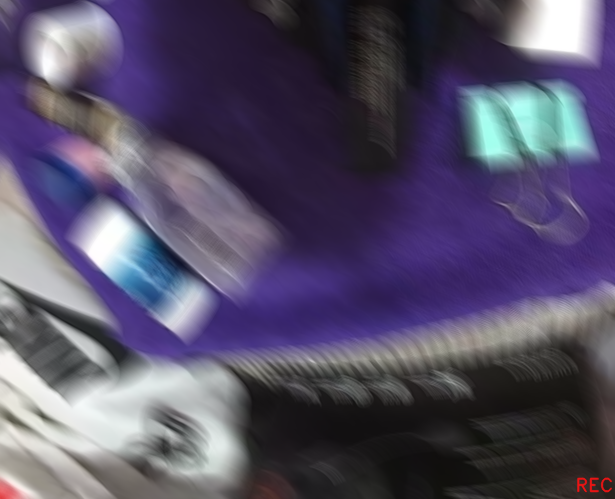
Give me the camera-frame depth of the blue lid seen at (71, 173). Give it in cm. 14.9 cm
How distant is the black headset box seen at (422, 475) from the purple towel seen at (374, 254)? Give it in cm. 12.3 cm
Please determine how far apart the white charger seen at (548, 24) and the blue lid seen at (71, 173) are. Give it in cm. 19.8 cm
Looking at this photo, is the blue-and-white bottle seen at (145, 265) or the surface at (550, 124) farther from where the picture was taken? The blue-and-white bottle seen at (145, 265)
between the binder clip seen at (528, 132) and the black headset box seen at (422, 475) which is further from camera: The black headset box
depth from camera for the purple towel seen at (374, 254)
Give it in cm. 16.4 cm
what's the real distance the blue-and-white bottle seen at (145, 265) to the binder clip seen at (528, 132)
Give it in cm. 17.6 cm
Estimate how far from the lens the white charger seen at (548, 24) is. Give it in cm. 6.9 cm
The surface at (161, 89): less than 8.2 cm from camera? No
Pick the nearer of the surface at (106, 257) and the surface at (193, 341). The surface at (106, 257)
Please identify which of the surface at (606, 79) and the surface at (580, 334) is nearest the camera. The surface at (606, 79)
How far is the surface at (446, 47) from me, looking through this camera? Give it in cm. 8.2 cm
